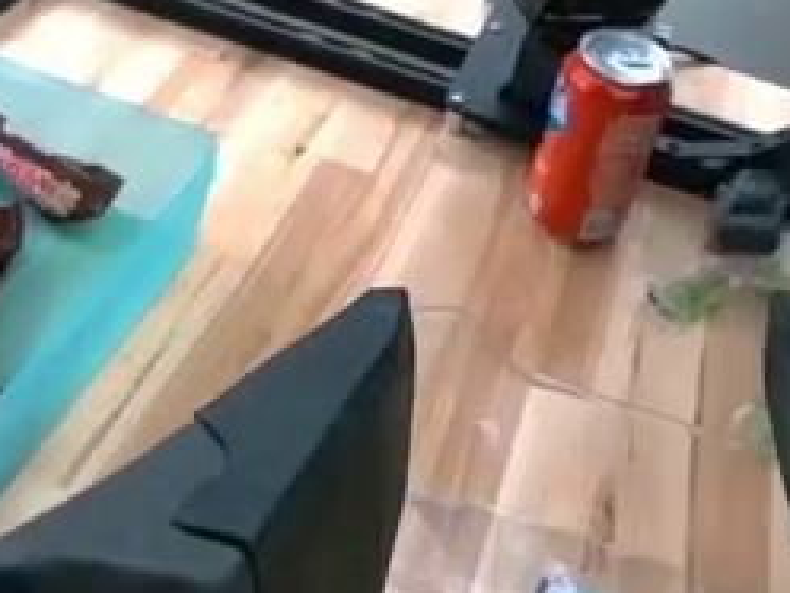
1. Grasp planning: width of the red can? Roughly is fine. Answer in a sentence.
I'd estimate 63 millimetres.
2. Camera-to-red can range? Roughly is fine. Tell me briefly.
576 millimetres.
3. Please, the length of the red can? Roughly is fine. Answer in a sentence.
That's around 133 millimetres.
